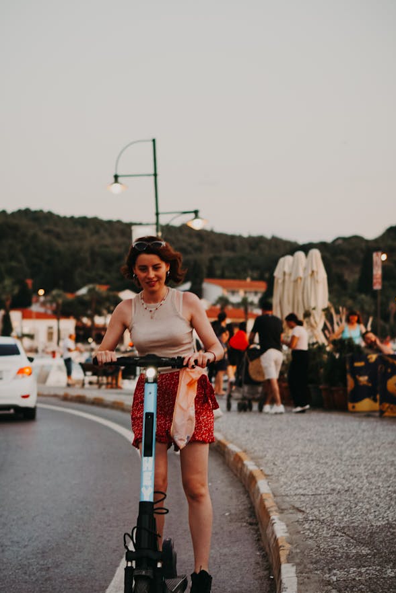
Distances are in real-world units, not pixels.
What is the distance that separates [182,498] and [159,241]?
4407 millimetres

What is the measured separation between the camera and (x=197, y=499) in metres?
4.77

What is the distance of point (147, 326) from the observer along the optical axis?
4750 millimetres

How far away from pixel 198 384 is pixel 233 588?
4.53 ft

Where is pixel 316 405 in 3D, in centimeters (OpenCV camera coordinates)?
(234, 216, 1831)

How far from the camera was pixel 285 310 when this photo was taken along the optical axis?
27.3 meters

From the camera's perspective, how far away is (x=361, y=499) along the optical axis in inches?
285

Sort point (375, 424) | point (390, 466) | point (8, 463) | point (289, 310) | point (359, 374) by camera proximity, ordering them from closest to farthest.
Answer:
point (390, 466)
point (8, 463)
point (375, 424)
point (359, 374)
point (289, 310)

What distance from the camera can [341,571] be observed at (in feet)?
16.5

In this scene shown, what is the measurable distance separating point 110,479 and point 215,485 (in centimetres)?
115

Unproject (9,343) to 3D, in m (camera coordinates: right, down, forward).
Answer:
(-3.56, 0.89, 17.55)

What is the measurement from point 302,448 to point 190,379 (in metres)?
6.49

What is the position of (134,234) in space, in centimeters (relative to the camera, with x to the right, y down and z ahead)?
(-162, -157, 2366)

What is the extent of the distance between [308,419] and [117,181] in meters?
13.2

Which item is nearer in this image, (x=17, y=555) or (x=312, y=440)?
(x=17, y=555)

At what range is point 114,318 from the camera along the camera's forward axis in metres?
4.89

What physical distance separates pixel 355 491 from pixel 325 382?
10228mm

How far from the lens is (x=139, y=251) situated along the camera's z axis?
4764 mm

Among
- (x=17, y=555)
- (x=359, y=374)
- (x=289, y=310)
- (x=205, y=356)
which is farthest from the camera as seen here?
(x=289, y=310)

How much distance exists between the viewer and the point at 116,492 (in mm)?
8888

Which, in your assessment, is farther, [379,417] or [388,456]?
[379,417]

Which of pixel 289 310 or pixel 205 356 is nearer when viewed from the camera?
pixel 205 356

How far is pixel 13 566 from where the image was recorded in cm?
589
